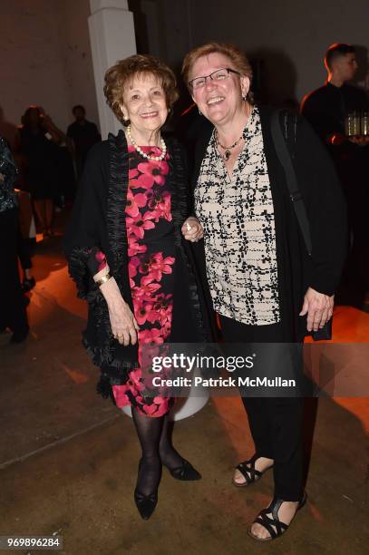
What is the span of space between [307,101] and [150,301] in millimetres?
2858

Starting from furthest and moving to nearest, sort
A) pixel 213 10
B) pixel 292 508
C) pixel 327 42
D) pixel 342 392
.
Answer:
pixel 213 10, pixel 327 42, pixel 342 392, pixel 292 508

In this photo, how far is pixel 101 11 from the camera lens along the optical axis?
11.2ft

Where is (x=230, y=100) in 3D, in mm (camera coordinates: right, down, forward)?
(154, -591, 1480)

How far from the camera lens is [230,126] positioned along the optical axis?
1517 millimetres

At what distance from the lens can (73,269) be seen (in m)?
1.59

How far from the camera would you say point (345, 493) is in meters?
1.85

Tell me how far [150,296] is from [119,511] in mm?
929

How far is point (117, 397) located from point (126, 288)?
0.48 m

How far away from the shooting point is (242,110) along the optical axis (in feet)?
5.02

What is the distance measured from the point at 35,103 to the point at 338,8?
6.40m

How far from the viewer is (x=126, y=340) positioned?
64.7 inches

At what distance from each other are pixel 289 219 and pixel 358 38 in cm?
628

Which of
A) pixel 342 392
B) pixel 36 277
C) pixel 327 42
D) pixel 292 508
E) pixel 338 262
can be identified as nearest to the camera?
pixel 338 262

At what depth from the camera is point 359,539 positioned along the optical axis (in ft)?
5.41

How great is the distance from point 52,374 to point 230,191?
2.01 metres

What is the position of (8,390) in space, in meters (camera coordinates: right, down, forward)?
(-1.11, 0.71, 2.80)

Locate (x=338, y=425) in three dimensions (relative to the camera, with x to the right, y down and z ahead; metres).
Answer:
(0.78, 0.75, 2.26)

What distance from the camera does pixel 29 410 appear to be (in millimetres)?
2586

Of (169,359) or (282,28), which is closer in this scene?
(169,359)

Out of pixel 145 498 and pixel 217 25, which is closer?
pixel 145 498

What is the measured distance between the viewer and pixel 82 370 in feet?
9.78

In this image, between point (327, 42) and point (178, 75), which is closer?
point (327, 42)
